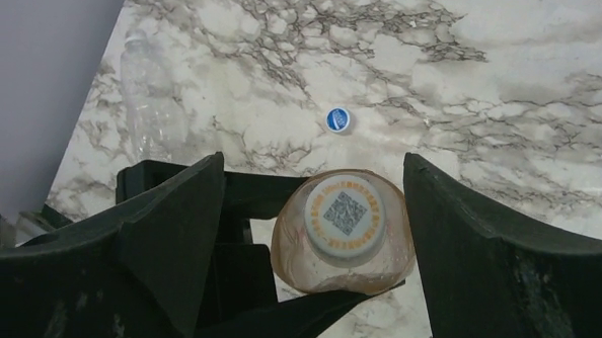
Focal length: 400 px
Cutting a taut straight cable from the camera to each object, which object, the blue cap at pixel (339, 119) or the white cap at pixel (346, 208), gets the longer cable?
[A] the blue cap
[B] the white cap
[A] the blue cap
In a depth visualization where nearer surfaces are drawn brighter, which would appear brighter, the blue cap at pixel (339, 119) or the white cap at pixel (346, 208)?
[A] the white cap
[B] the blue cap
[A] the white cap
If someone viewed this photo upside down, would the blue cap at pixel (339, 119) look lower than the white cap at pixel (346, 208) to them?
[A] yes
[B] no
[A] yes
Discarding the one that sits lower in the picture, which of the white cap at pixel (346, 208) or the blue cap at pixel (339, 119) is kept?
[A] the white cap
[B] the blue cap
[B] the blue cap
